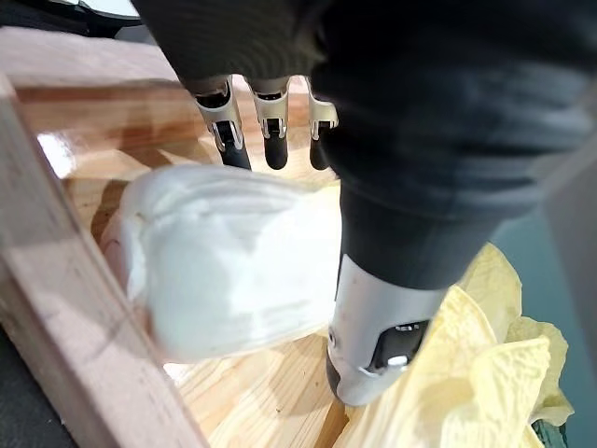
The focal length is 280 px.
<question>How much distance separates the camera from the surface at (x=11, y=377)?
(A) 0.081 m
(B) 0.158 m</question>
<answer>A</answer>
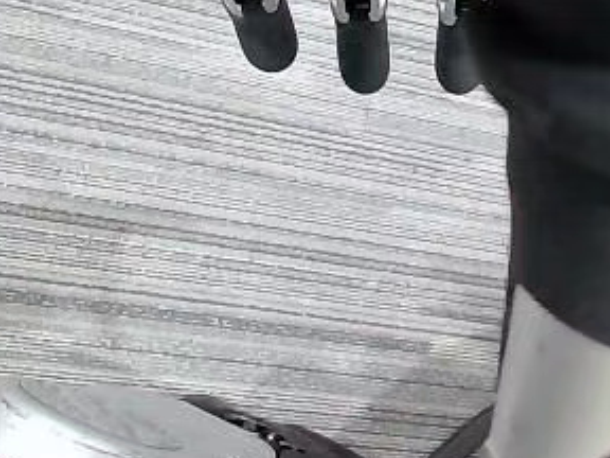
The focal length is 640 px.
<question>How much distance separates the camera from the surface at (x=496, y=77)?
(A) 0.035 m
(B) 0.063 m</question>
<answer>B</answer>
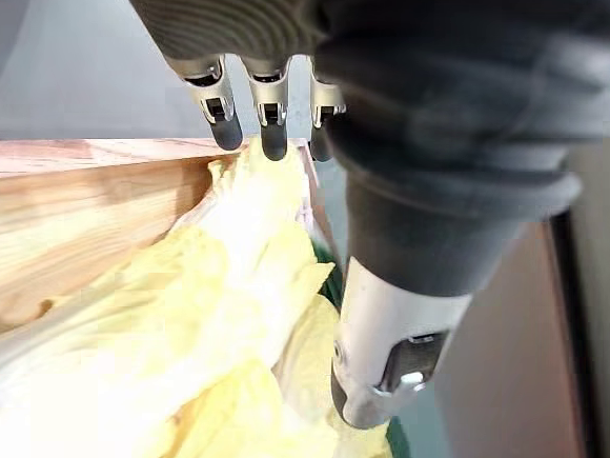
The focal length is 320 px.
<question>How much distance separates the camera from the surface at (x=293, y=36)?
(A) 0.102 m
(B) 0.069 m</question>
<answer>B</answer>
